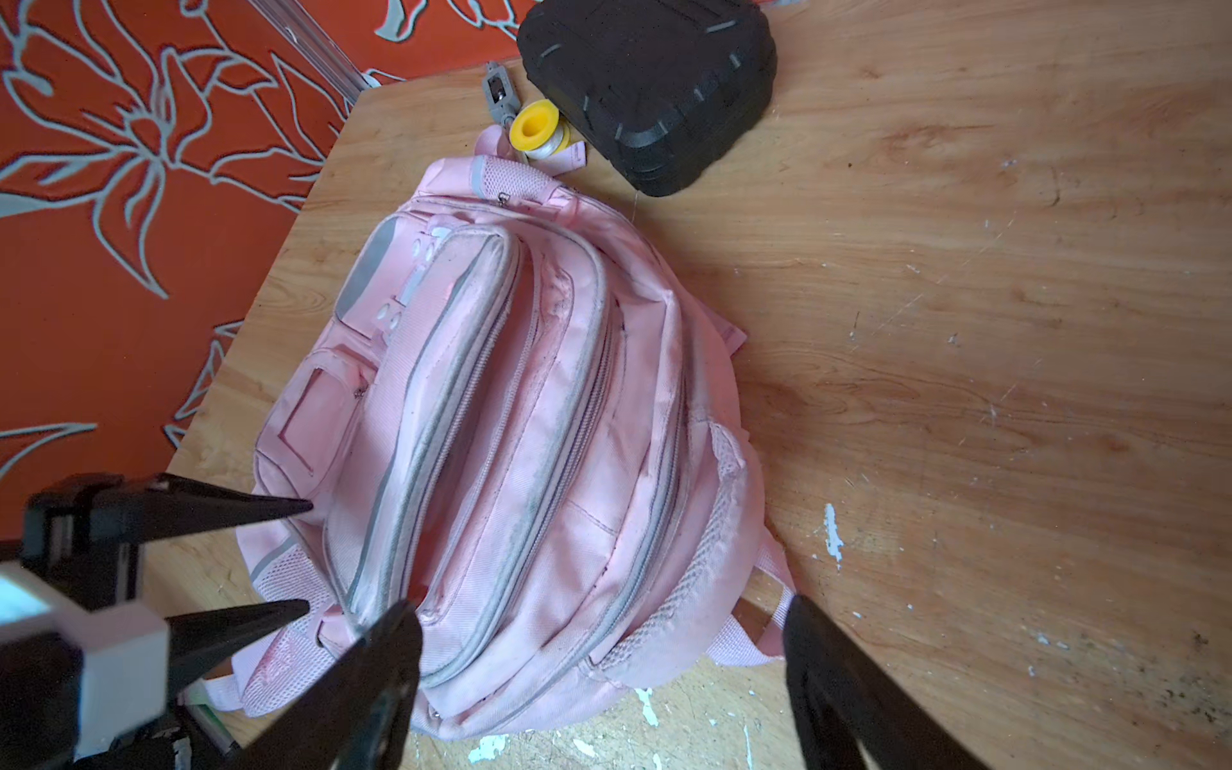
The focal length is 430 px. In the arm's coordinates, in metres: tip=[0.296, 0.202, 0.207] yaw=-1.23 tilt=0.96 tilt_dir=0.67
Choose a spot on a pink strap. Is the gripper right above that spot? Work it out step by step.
Pink strap: pixel (733, 650)
Going straight down, the gripper lands at: (712, 596)
Offset right in the picture ~ -0.002 m
Offset up in the picture ~ -0.026 m
Picture right, in the arm's axes = (cos(yaw), sin(yaw)) = (cos(-1.23), sin(-1.23)) = (0.334, -0.942)
Picture up, in the arm's axes = (-sin(yaw), cos(yaw)) = (0.942, 0.334)
Move = offset right * picture right + offset up * picture up = -0.002 * (0.334, -0.942) + (-0.026) * (0.942, 0.334) = (-0.025, -0.007) m
Goal = tip + move = (0.296, 0.202) + (-0.025, -0.007) = (0.271, 0.195) m
Distance to move = sqrt((-0.025)**2 + (-0.007)**2) = 0.026 m
Lined up (within 0.02 m)? 0.026 >= 0.02, so no
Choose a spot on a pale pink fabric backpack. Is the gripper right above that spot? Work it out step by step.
Pale pink fabric backpack: pixel (502, 426)
Going straight down, the gripper lands at: (712, 596)
Offset right in the picture ~ -0.083 m
Offset up in the picture ~ 0.072 m
Picture right, in the arm's axes = (cos(yaw), sin(yaw)) = (cos(-1.23), sin(-1.23)) = (0.334, -0.942)
Picture up, in the arm's axes = (-sin(yaw), cos(yaw)) = (0.942, 0.334)
Move = offset right * picture right + offset up * picture up = -0.083 * (0.334, -0.942) + 0.072 * (0.942, 0.334) = (0.040, 0.102) m
Goal = tip + move = (0.296, 0.202) + (0.040, 0.102) = (0.336, 0.304) m
Distance to move = sqrt(0.040**2 + 0.102**2) = 0.110 m
Lined up (within 0.02 m)? 0.110 >= 0.02, so no
